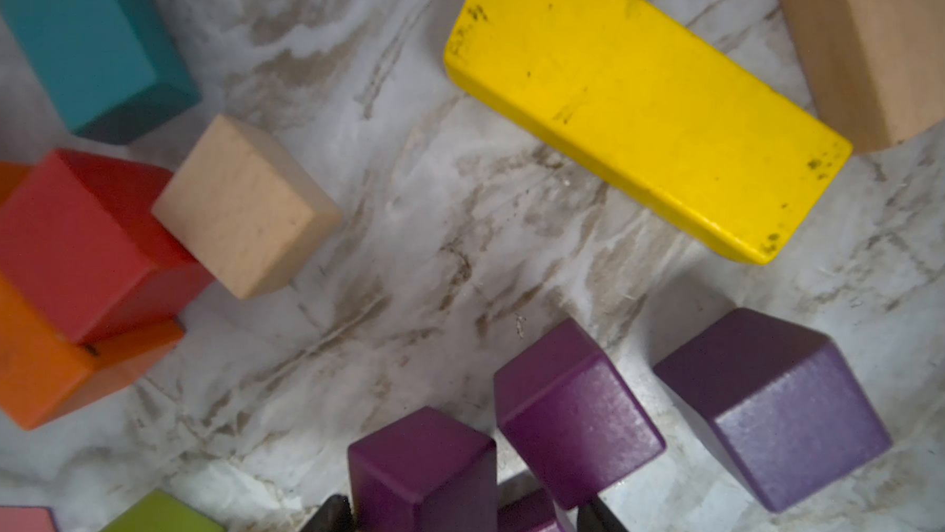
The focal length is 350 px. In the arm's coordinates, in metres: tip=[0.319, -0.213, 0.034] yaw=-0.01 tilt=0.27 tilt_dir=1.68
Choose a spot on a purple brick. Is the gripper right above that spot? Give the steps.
Purple brick: at (424, 463)
Spot straight below the gripper: (466, 511)
Offset right in the picture ≈ -0.009 m
Offset up in the picture ≈ 0.018 m
Picture right, in the arm's axes = (cos(yaw), sin(yaw)) = (cos(-0.01), sin(-0.01)) = (1.000, -0.010)
Picture up, in the arm's axes = (-sin(yaw), cos(yaw)) = (0.010, 1.000)
Move = offset right × picture right + offset up × picture up = -0.009 × (1.000, -0.010) + 0.018 × (0.010, 1.000) = (-0.009, 0.018) m
Target = tip + move = (0.319, -0.213) + (-0.009, 0.018) = (0.310, -0.195) m
Distance to move = √((-0.009)² + 0.018²) = 0.02012 m
Lined up (within 0.02 m)? 0.02012 ≥ 0.02, so no
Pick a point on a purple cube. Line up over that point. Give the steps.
Purple cube: at (785, 420)
Spot straight below the gripper: (466, 511)
Offset right in the picture ≈ 0.072 m
Offset up in the picture ≈ 0.030 m
Picture right, in the arm's axes = (cos(yaw), sin(yaw)) = (cos(-0.01), sin(-0.01)) = (1.000, -0.010)
Picture up, in the arm's axes = (-sin(yaw), cos(yaw)) = (0.010, 1.000)
Move = offset right × picture right + offset up × picture up = 0.072 × (1.000, -0.010) + 0.030 × (0.010, 1.000) = (0.072, 0.029) m
Target = tip + move = (0.319, -0.213) + (0.072, 0.029) = (0.391, -0.184) m
Distance to move = √(0.072² + 0.029²) = 0.078 m
Lined up already (within 0.02 m)? 0.078 ≥ 0.02, so no
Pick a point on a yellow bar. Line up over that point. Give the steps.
Yellow bar: at (568, 53)
Spot straight below the gripper: (466, 511)
Offset right in the picture ≈ 0.023 m
Offset up in the picture ≈ 0.104 m
Picture right, in the arm's axes = (cos(yaw), sin(yaw)) = (cos(-0.01), sin(-0.01)) = (1.000, -0.010)
Picture up, in the arm's axes = (-sin(yaw), cos(yaw)) = (0.010, 1.000)
Move = offset right × picture right + offset up × picture up = 0.023 × (1.000, -0.010) + 0.104 × (0.010, 1.000) = (0.024, 0.104) m
Target = tip + move = (0.319, -0.213) + (0.024, 0.104) = (0.343, -0.109) m
Distance to move = √(0.024² + 0.104²) = 0.107 m
Lined up already (within 0.02 m)? 0.107 ≥ 0.02, so no
